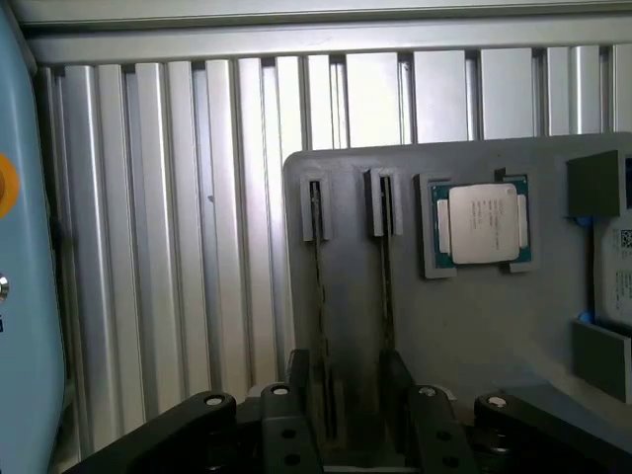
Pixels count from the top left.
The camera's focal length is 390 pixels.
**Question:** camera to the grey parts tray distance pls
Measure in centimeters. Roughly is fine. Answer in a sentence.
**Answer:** It's 22 cm away.

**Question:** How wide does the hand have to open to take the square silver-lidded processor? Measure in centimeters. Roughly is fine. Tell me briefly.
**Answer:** Probably around 4 cm.

